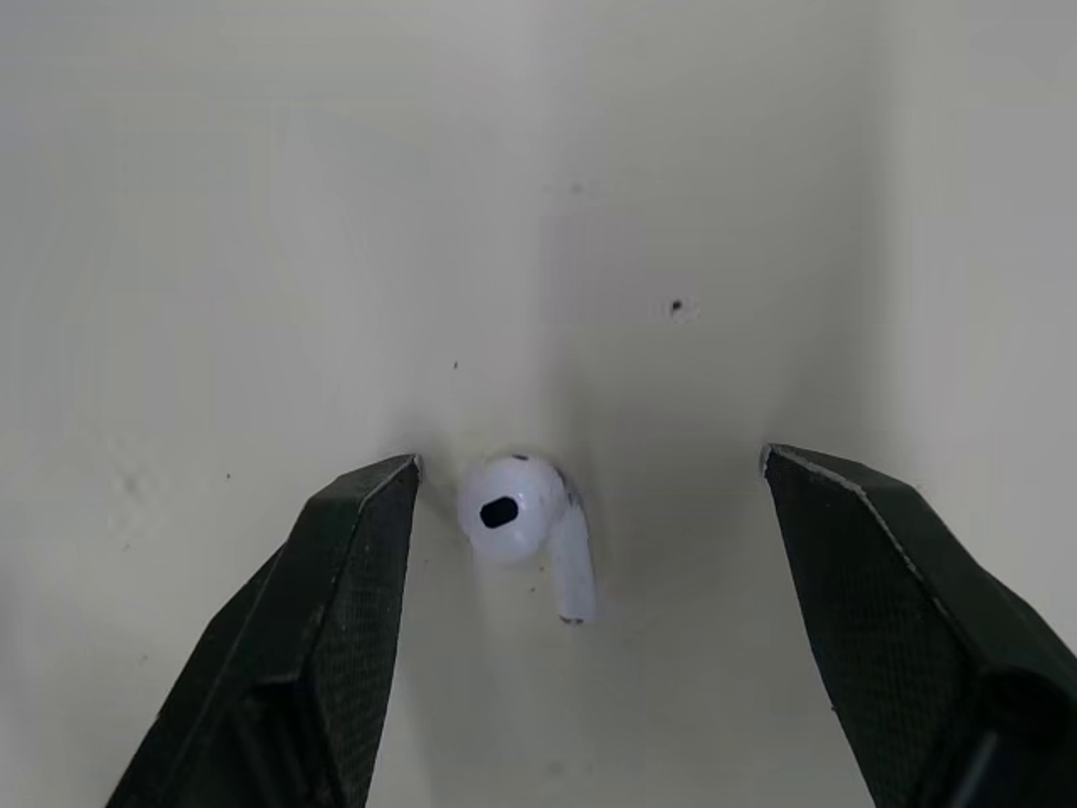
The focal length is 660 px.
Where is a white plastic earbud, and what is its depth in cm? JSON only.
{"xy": [517, 504], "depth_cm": 9.5}
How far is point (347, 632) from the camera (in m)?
0.068
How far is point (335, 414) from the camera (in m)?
0.102
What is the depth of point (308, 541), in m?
0.070
